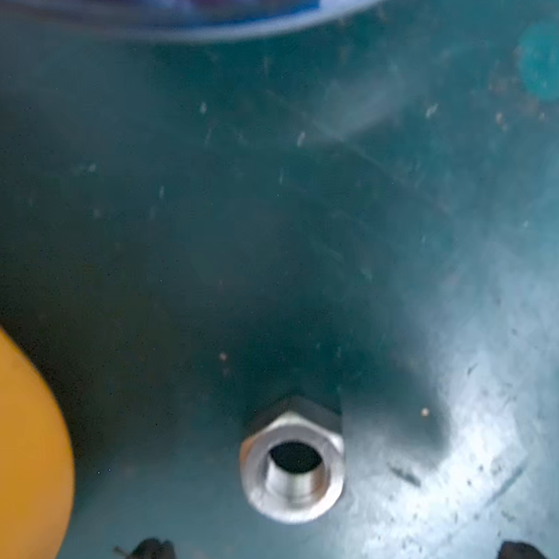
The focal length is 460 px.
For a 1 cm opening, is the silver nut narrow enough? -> no
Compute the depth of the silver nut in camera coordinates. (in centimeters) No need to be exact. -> 11 cm
